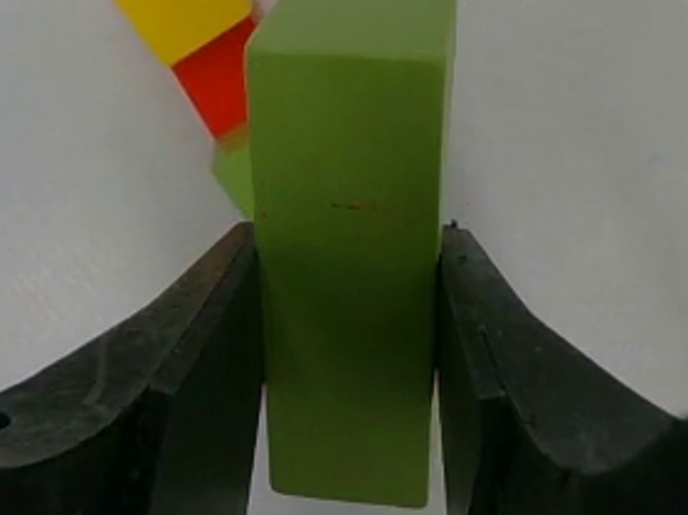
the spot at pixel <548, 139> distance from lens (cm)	28
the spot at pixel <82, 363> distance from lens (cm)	9
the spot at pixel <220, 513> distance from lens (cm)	11
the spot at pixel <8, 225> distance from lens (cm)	28
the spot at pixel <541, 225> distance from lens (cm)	29
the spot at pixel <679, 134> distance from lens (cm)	28
